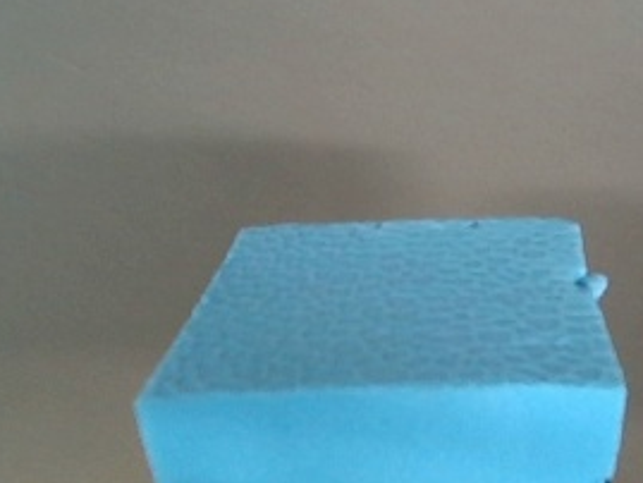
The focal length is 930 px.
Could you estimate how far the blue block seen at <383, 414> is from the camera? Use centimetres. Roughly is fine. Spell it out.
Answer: Twelve centimetres
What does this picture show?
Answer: It shows a block with a dimpled, foam-like top and a small bit sticking out on its right side, in front of a plain, dull surface with soft shadows.
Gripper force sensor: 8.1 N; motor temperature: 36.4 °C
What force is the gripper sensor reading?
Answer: The gripper force sensor reads 8.1 N.
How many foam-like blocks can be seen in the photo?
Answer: Just one
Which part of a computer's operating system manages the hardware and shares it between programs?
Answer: The kernel
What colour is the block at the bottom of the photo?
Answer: The block is light blue.
